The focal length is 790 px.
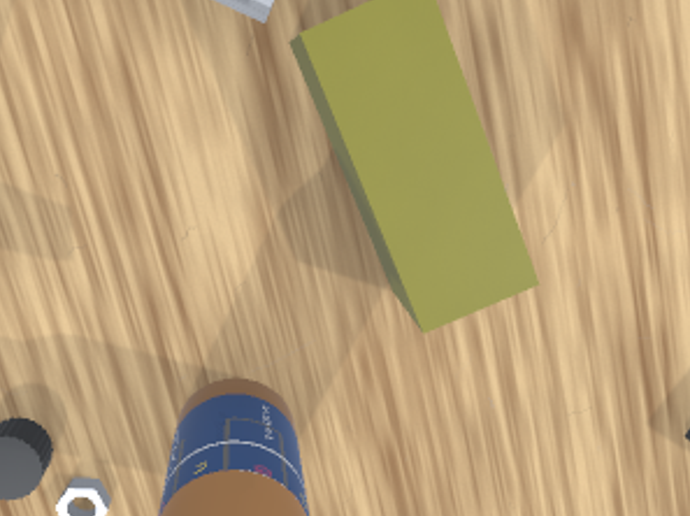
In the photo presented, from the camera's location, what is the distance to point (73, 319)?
10.39 inches

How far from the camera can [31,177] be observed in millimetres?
252

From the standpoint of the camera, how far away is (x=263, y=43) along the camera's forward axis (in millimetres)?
254

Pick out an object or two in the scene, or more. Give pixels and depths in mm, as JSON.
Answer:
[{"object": "block", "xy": [417, 154], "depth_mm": 218}, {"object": "nut", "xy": [77, 514], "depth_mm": 275}, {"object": "cap", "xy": [12, 459], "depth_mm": 255}]

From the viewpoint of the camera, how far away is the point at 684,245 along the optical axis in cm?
28.6

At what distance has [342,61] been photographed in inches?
8.29

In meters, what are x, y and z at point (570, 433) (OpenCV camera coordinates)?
(0.081, 0.064, 0.296)

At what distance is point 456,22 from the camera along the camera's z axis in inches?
10.24

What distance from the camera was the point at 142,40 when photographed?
24.8 cm

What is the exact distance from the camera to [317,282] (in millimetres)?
272
